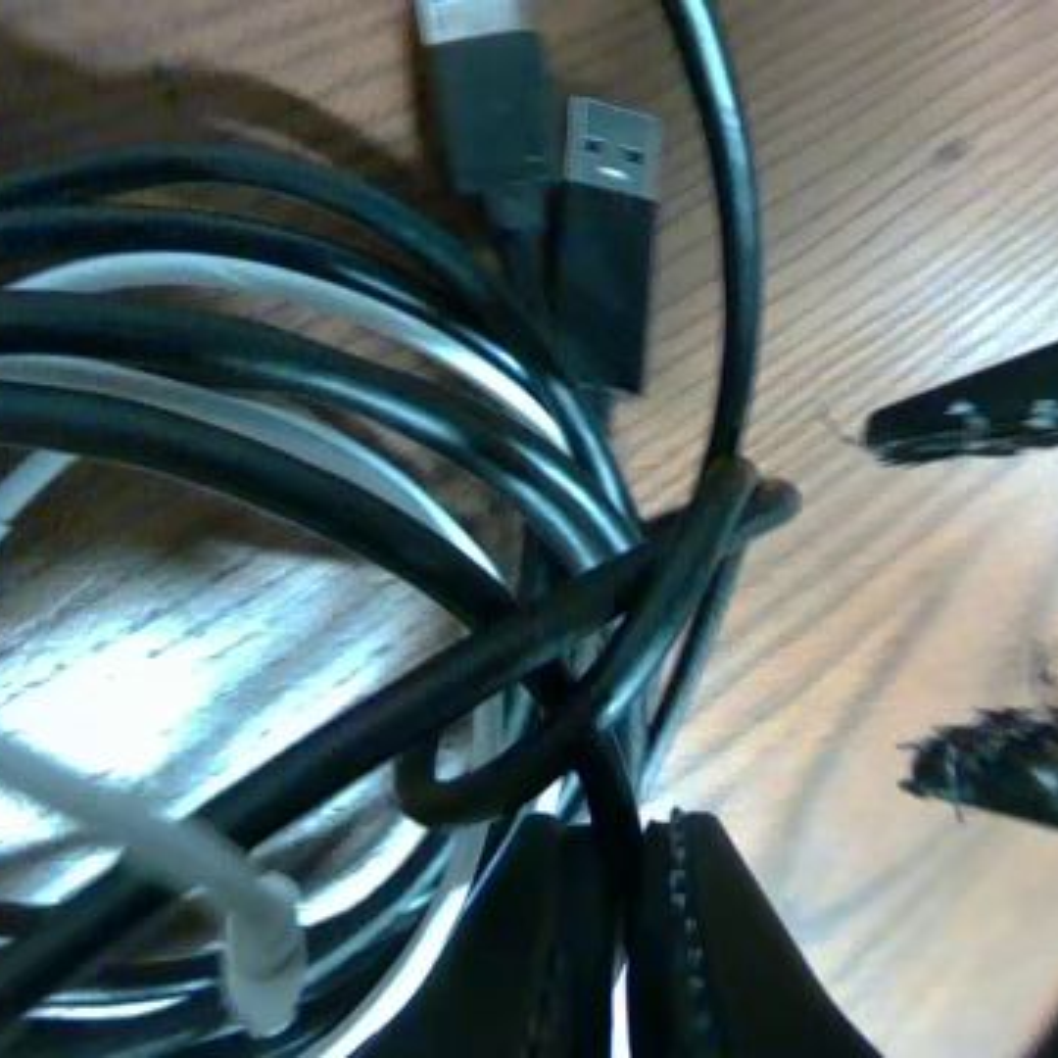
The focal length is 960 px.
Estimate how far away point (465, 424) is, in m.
0.101
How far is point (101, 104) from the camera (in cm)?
10.0
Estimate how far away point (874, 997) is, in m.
0.244
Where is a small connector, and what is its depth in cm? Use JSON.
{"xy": [609, 157], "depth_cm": 13.4}
